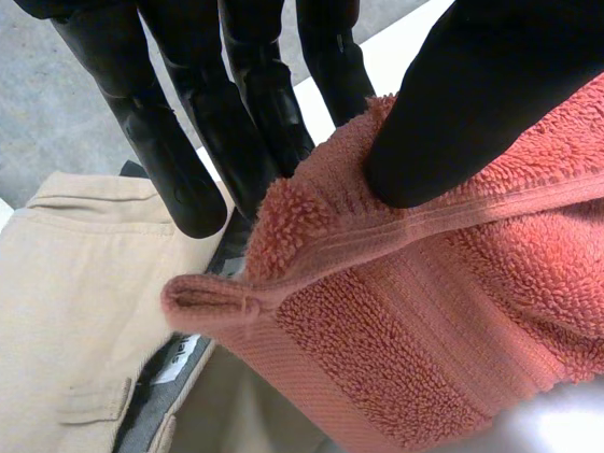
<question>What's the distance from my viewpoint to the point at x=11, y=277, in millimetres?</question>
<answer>about 240 millimetres</answer>
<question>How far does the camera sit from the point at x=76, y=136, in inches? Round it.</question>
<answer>about 25 inches</answer>
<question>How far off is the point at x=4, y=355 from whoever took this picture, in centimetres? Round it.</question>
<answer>about 21 centimetres</answer>
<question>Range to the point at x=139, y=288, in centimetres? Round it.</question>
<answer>about 21 centimetres</answer>
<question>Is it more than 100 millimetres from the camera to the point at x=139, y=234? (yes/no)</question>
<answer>yes</answer>
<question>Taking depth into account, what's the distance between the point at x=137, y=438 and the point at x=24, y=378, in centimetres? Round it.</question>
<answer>about 10 centimetres</answer>
